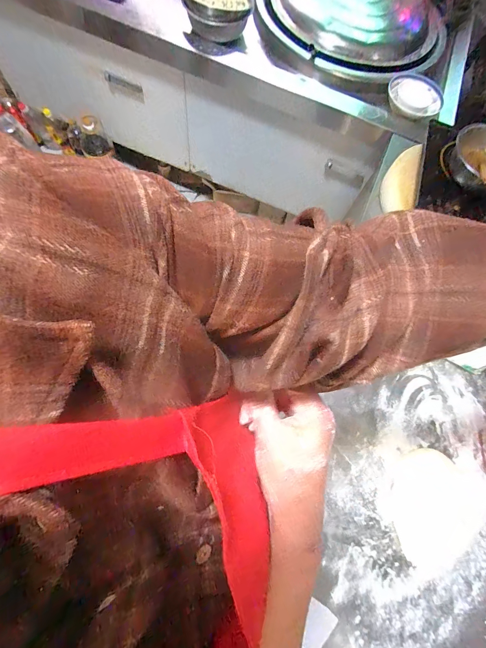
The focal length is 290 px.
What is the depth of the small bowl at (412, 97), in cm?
103.7
